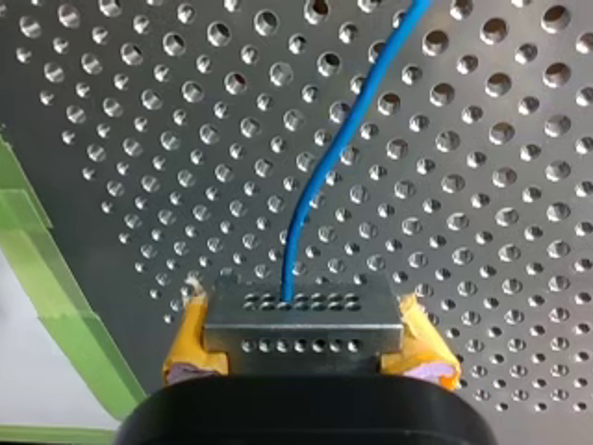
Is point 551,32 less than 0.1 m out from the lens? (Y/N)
N
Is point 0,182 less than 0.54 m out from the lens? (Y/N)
Y
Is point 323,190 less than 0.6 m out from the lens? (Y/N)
Y
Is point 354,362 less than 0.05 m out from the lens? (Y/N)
N
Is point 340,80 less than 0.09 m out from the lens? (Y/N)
N
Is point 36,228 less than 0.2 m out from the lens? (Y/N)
N
